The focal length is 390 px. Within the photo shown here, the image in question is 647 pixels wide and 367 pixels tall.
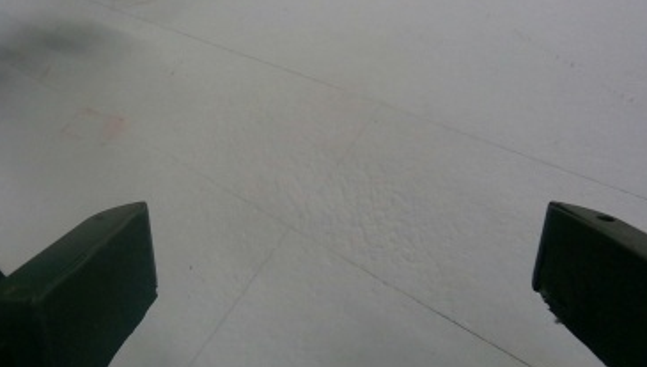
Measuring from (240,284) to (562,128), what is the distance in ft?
0.607

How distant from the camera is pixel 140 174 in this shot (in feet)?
0.767

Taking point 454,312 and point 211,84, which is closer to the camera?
point 454,312

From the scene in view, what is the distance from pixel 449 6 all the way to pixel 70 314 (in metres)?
0.283

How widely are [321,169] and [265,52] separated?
111 mm

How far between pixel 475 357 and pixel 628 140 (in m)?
0.135

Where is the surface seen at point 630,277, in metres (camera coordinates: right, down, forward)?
(0.055, 0.017, 0.070)

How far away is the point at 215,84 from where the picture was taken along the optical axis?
26.5cm

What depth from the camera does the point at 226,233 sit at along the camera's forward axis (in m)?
0.204

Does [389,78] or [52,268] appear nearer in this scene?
[52,268]

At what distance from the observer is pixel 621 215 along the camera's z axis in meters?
0.179

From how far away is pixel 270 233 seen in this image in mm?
200

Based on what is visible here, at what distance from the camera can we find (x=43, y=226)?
22.5cm

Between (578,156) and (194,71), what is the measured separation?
0.800ft

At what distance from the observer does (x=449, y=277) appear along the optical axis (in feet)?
0.574

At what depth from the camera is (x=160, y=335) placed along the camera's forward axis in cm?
18.0

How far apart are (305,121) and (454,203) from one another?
0.323 feet

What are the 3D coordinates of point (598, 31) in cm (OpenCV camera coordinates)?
(16.4, -9.1, 23.8)

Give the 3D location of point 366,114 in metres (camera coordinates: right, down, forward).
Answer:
(0.025, -0.041, 0.231)

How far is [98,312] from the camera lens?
0.065 metres

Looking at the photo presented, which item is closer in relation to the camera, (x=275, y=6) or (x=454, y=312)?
(x=454, y=312)

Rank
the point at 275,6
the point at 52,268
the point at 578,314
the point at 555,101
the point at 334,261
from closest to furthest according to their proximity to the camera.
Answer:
1. the point at 52,268
2. the point at 578,314
3. the point at 334,261
4. the point at 555,101
5. the point at 275,6

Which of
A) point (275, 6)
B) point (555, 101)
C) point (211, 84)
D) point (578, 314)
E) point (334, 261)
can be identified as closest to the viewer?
point (578, 314)
